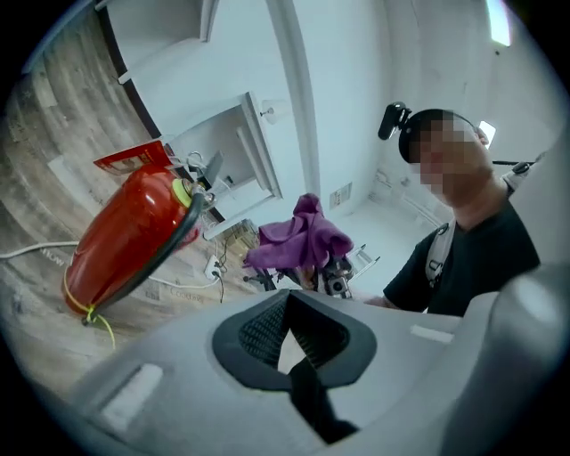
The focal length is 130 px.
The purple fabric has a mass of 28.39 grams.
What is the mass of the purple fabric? The purple fabric has a mass of 28.39 grams.
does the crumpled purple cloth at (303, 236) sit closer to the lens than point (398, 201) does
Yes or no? yes
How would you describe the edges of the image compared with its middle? Dark and strongly curved, like a fisheye view.
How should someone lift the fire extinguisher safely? Keep it upright and hold it firmly by its handle.
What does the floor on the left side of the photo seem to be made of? It seems to be made of wood or wood-look planks.
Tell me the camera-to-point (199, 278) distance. approx. 0.66 meters
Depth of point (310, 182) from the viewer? approx. 1.87 meters
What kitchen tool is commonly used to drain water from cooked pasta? A colander.
